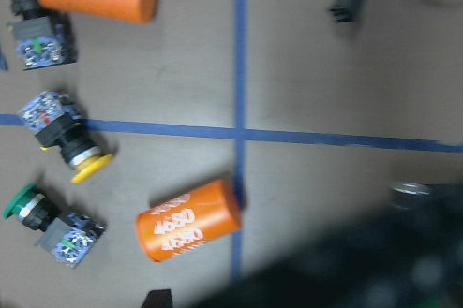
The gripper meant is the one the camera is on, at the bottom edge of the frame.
Is the green cap @ 28,191 on the gripper's right or left side?
left
How far forward is the green cap @ 28,191, measured from the fingertips along where the gripper points (cm)? No need to be exact.
22 cm
